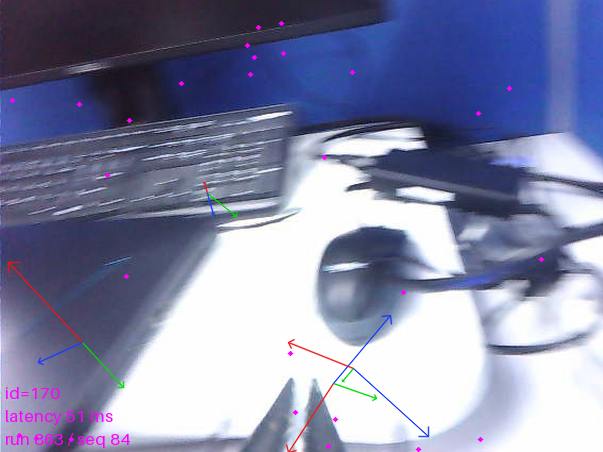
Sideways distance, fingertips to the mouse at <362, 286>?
15 mm right
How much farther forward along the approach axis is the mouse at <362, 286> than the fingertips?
138 mm
